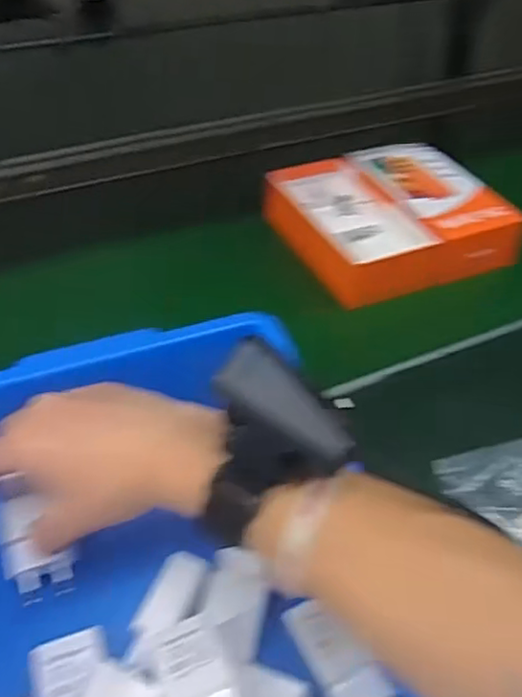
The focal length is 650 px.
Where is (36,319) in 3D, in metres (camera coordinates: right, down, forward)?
(-0.195, -0.026, 0.568)

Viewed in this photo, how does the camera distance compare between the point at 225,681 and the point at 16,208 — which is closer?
the point at 225,681

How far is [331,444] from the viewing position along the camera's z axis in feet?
0.91

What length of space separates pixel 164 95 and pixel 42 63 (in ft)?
0.68

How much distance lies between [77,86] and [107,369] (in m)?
0.87

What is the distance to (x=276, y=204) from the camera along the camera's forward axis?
686mm

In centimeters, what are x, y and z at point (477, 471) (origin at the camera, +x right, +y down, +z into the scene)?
(14.5, 8.2, 43.5)

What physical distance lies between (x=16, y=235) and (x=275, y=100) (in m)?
0.54

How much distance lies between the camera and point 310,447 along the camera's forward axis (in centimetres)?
27.8

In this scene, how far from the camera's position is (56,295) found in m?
0.57

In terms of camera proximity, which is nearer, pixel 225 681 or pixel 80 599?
pixel 225 681

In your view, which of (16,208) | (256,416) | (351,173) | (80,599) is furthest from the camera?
(16,208)

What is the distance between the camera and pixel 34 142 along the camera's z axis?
1.12 metres

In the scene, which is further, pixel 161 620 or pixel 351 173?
pixel 351 173

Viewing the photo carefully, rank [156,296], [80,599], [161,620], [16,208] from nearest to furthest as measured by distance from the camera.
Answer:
[161,620], [80,599], [156,296], [16,208]

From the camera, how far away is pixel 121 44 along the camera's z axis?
1.10 metres

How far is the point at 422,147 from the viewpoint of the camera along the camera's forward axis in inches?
28.62

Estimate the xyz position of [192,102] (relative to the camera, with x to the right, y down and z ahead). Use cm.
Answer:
(-12.5, -44.7, 116.5)

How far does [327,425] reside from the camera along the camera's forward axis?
0.28m

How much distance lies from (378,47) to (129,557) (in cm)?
126.8

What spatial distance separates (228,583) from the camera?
0.39 m

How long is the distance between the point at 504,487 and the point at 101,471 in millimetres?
263

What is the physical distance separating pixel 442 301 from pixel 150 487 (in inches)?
16.18
